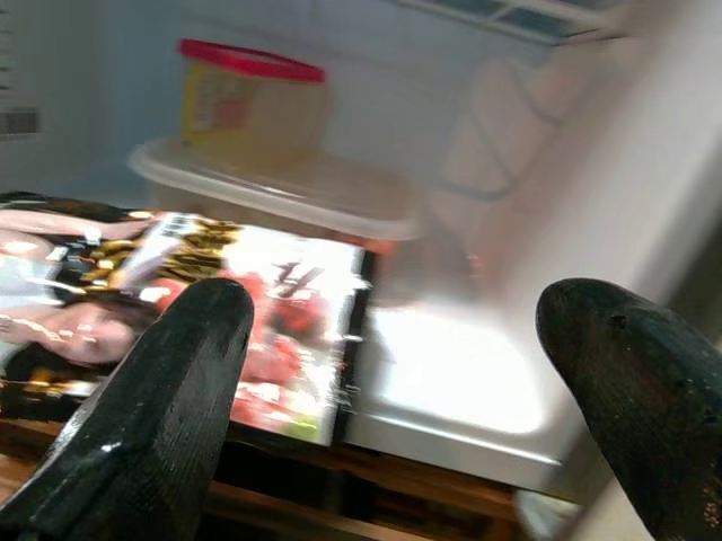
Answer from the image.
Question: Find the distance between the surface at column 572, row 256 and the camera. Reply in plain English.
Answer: Looks like 25 centimeters.

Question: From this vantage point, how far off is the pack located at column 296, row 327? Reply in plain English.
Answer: The camera is 19 centimeters from the pack located at column 296, row 327.

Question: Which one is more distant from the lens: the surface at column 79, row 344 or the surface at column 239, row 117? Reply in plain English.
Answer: That's the surface at column 239, row 117.

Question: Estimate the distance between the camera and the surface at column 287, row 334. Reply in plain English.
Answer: I'd say 18 centimeters.

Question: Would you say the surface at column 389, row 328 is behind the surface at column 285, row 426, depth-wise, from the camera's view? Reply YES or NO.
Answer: YES.

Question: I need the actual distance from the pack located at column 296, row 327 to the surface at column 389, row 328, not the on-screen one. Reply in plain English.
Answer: They're about 7 centimeters apart.

